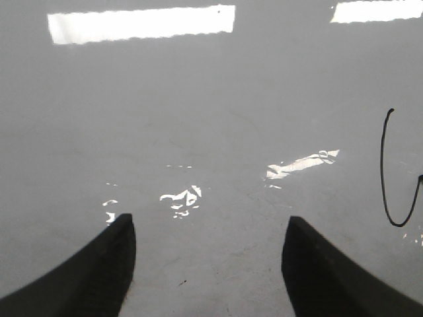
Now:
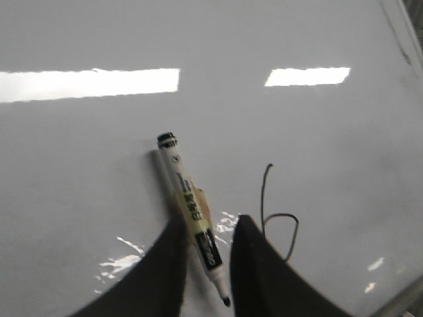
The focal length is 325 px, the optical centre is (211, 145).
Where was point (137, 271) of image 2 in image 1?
on the gripper
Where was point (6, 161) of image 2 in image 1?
[123, 102]
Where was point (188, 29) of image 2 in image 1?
out of view
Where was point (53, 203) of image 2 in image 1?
[170, 149]
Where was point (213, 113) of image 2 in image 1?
[331, 50]
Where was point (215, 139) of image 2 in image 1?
[333, 81]
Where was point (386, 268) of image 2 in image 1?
out of view
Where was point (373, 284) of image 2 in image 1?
out of view
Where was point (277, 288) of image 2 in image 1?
on the gripper
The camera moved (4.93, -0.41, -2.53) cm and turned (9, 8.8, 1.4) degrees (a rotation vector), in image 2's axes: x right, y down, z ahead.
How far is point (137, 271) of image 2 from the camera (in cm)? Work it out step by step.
In image 1: it moves with the camera, so can't triangulate
Estimated depth ≈ 7.6 cm
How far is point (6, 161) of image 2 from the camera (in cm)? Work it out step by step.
In image 1: (123, 102)
Lens distortion: small
Without the rotation = (123, 102) rotated by (-9, -8.8, -1.4) degrees = (67, 155)
Parallax in x = 67 − 6 = 61 px
Pixels from centre = 67 − 211 = -144 px
Depth = (focal length × move right − pixels from centre × move ahead) / parallax = (325 × 4.93 − (-144) × (-2.53)) / 61 = (1602.25 − 364.32) / 61 = 1237.93 / 61 = 20.3 cm
